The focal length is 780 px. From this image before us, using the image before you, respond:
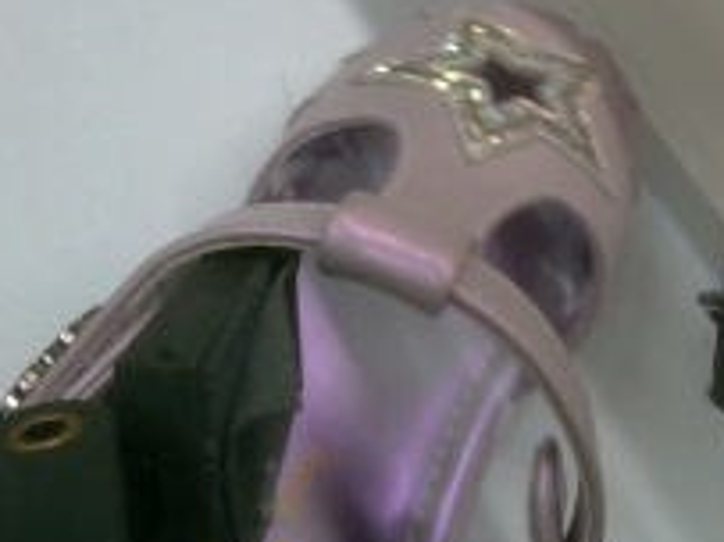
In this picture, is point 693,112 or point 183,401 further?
point 693,112

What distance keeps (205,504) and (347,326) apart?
0.151ft

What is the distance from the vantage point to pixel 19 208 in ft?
0.530

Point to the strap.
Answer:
(397,254)

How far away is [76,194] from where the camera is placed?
165mm

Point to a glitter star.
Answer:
[486,94]

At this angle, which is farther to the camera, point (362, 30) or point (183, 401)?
point (362, 30)

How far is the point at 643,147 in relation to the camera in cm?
19.5

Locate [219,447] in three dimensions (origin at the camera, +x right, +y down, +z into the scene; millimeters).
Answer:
(-12, 16, 72)

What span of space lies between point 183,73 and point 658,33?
13.2 cm

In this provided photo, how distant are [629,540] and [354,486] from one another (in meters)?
0.067

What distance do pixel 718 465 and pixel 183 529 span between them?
0.129 meters

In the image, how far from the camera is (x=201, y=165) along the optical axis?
17.4 cm

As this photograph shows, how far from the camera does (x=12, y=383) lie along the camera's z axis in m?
0.146

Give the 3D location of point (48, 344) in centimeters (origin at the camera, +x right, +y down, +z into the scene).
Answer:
(-5.7, 1.3, 15.0)

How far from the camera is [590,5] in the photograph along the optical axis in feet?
0.694

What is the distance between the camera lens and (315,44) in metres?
0.196

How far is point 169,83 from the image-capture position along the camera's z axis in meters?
0.183

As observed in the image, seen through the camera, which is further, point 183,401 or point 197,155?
point 197,155
